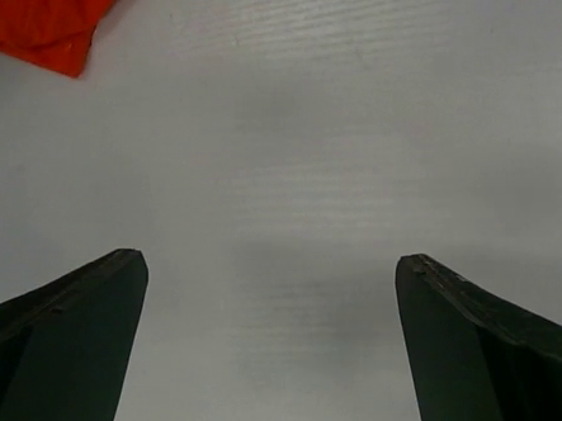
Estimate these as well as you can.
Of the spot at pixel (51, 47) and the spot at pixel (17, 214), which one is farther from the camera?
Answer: The spot at pixel (17, 214), by depth.
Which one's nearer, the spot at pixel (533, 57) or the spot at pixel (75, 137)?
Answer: The spot at pixel (533, 57), by the look of it.
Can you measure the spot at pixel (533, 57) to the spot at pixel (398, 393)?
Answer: Straight line: 0.144 m.
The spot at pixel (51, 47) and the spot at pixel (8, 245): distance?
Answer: Close to 0.107 m.
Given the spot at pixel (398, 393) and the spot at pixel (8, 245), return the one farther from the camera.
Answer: The spot at pixel (8, 245) is farther.
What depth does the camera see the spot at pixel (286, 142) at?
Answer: The spot at pixel (286, 142) sits about 0.203 m away.
